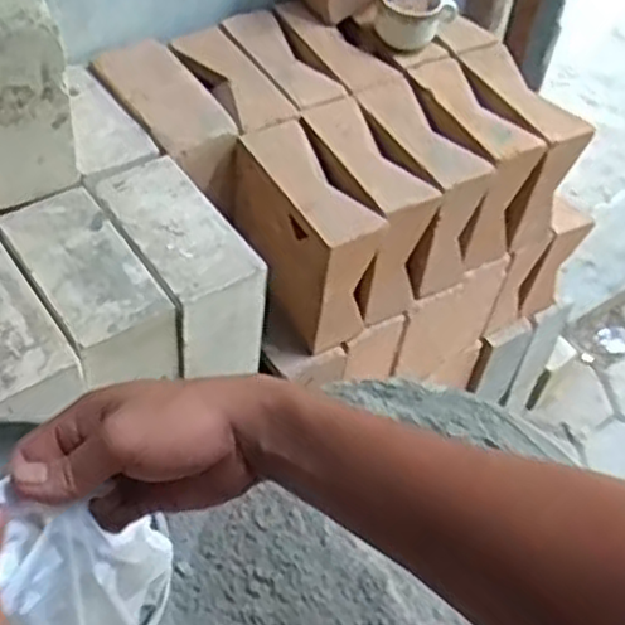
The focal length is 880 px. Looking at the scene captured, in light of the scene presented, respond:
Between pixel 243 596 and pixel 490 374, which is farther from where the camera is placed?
pixel 490 374

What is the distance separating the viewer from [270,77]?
43.92 inches

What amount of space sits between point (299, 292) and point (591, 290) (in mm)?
1233

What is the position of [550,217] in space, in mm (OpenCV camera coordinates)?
(338, -136, 1261)

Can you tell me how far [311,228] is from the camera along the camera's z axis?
3.142 feet

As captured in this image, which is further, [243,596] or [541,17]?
[541,17]

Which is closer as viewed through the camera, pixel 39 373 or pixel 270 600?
pixel 270 600

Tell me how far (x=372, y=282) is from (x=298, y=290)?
93mm

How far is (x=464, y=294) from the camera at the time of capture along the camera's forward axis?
4.044ft

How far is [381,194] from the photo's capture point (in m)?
1.002

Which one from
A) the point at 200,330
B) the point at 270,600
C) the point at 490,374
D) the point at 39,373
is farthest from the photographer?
the point at 490,374

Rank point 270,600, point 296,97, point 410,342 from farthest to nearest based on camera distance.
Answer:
point 410,342, point 296,97, point 270,600

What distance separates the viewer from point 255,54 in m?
1.146

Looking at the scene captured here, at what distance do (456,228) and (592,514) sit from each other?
77.3 centimetres

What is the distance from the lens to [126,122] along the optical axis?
40.56 inches

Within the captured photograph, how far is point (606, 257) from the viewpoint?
2167 mm

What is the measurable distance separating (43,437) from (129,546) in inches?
4.98

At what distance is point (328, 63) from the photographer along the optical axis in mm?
1171

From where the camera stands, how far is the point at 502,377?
154.4 centimetres

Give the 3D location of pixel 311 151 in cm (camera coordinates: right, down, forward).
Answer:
(-0.1, -19.0, 104.3)

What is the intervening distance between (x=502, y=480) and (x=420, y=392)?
0.498 m

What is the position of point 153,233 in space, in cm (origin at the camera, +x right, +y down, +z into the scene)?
(-16.5, -8.2, 91.2)

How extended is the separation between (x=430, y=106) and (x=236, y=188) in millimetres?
275
